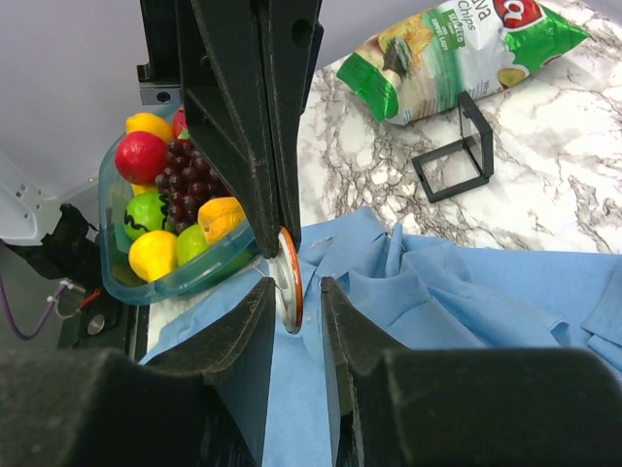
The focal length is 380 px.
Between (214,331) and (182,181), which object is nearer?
(214,331)

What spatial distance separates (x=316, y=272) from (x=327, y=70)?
415 millimetres

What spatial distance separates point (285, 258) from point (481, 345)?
17.6 centimetres

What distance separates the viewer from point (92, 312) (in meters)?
0.557

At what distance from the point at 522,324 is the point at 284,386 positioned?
0.233 metres

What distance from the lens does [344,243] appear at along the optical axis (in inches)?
15.94

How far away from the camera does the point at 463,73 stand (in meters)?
0.454

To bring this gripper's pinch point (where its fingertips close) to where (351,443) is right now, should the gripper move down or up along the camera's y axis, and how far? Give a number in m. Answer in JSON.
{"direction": "down", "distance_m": 0.017}

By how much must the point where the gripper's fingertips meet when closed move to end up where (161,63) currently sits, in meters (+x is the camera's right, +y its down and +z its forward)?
(-0.061, -0.096, 0.019)

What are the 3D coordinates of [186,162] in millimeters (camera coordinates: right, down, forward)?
(-172, -98, 512)

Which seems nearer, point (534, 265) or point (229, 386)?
point (229, 386)

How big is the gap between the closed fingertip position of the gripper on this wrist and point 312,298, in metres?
0.268

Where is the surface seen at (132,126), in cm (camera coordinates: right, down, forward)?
(-27.9, -16.7, 58.5)

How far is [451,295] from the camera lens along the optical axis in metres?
0.271

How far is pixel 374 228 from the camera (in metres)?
0.411

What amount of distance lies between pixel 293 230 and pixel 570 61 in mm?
508

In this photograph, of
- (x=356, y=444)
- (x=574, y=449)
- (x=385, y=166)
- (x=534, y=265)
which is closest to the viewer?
(x=574, y=449)

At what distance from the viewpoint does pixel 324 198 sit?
50.9 centimetres

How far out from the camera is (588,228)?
1.181ft

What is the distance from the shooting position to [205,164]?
0.502 m

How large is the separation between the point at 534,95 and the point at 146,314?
58.0 cm

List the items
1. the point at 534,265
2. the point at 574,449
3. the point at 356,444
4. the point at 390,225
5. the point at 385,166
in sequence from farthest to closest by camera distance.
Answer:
the point at 385,166
the point at 390,225
the point at 534,265
the point at 356,444
the point at 574,449

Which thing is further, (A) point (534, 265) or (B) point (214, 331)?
(A) point (534, 265)

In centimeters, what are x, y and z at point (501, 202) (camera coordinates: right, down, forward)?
(20.3, -3.5, 40.8)

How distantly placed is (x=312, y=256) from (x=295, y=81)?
1.007ft

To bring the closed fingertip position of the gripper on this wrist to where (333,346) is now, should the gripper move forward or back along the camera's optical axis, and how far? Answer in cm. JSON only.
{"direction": "back", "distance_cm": 6.4}

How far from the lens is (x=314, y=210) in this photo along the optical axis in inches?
19.85
